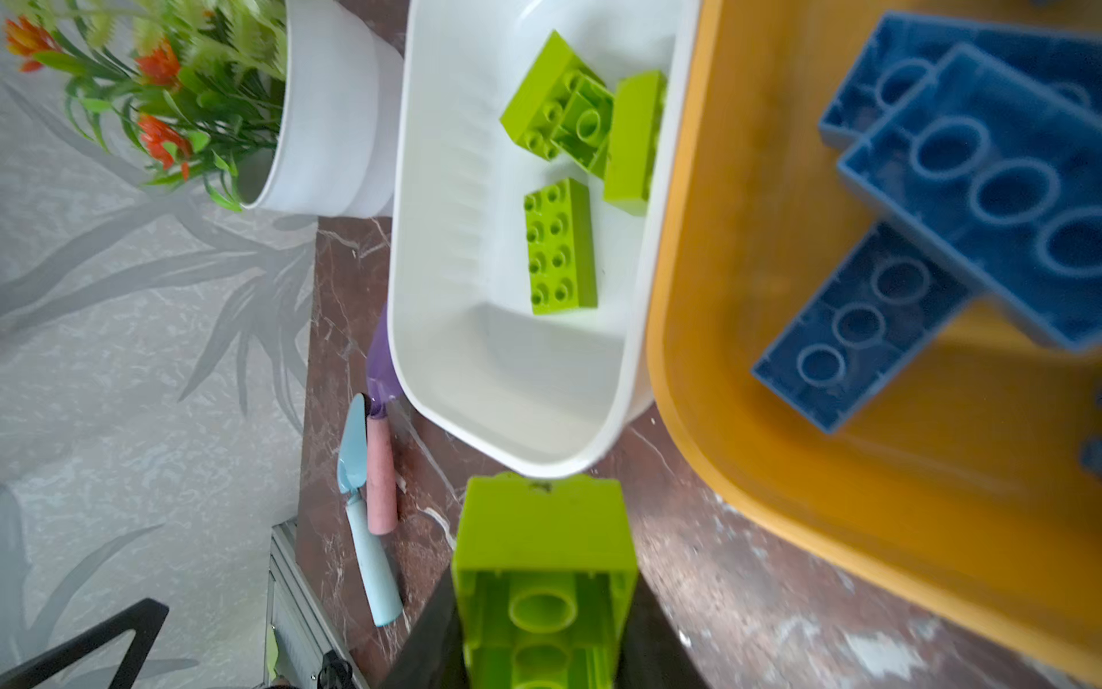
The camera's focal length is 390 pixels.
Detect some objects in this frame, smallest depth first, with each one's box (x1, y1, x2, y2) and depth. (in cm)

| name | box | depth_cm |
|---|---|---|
| blue toy brick | [752, 222, 973, 433] | 12.0 |
| orange plastic bin | [647, 0, 1102, 684] | 12.2 |
| artificial flower plant | [4, 0, 287, 211] | 19.8 |
| white flower pot | [239, 0, 403, 218] | 22.4 |
| white plastic bin | [389, 0, 700, 477] | 23.3 |
| light blue toy trowel | [337, 394, 402, 627] | 34.8 |

